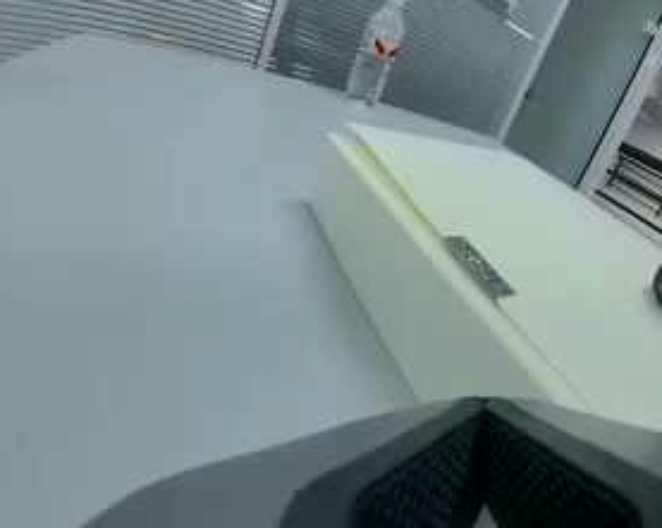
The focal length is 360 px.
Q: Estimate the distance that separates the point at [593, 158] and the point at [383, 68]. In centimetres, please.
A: 169.7 centimetres
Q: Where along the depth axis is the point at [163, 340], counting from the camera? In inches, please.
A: 5.7 inches
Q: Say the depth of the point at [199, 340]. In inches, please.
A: 5.9 inches
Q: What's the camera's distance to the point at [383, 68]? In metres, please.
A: 0.605 metres
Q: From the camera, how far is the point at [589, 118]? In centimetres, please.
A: 152.2 centimetres
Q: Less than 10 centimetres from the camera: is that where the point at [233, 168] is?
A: Nope
